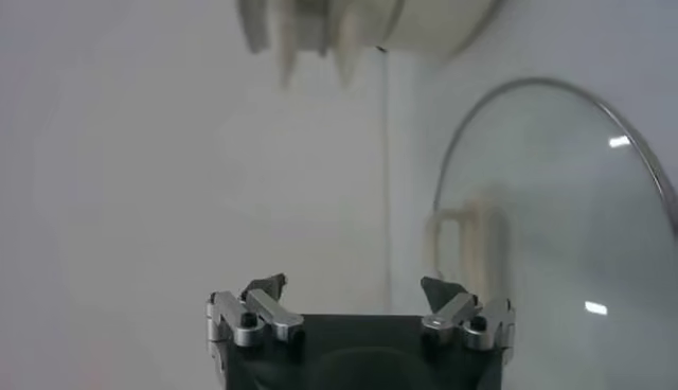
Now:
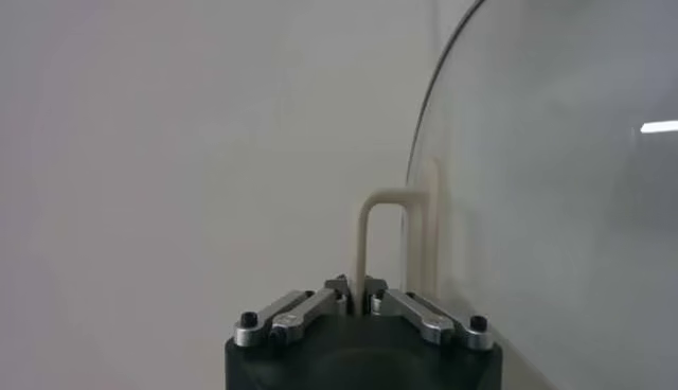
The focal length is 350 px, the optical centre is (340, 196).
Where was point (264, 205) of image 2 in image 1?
[222, 270]
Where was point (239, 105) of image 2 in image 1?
[208, 178]
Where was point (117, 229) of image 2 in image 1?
[74, 287]
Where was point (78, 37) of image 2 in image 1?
[67, 110]
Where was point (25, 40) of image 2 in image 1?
[16, 110]
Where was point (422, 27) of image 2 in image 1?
[371, 123]
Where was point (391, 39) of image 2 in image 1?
[345, 132]
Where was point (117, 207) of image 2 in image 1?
[78, 265]
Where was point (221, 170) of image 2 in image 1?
[185, 235]
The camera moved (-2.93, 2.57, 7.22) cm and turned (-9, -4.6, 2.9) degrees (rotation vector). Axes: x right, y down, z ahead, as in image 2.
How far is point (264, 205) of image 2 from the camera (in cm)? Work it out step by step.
Match in image 1: (222, 270)
Lens distortion: small
Corrected for the turn = (222, 270) rotated by (9, 4.6, -2.9) degrees = (257, 218)
Parallax in y = 218 - 205 = 13 px
Pixels from centre = 218 - 196 = 22 px
Depth = (focal length * move down - pixels from centre * move ahead) / parallax = (350 * 2.57 - 22 * 7.22) / 13 = (899.5 - 158.84) / 13 = 740.66 / 13 = 57.0 cm
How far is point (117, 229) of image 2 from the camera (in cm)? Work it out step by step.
Match in image 1: (74, 287)
Lens distortion: small
Corrected for the turn = (74, 287) rotated by (9, 4.6, -2.9) degrees = (126, 238)
Parallax in x = 126 - 117 = 9 px, too small to triangulate
Depth by eye ~ 58.2 cm
